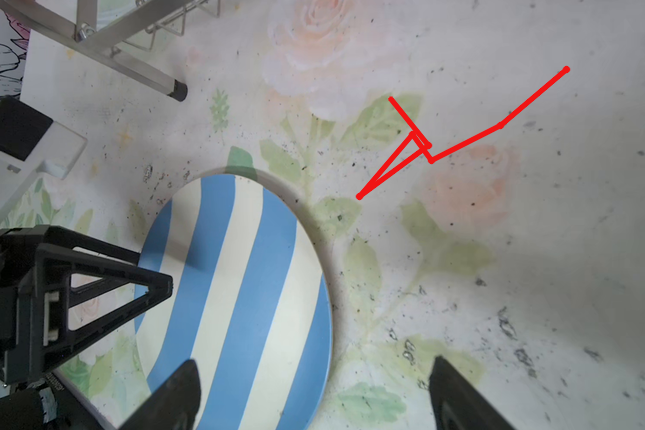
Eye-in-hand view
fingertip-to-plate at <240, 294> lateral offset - 59 mm left
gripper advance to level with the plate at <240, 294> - 109 mm
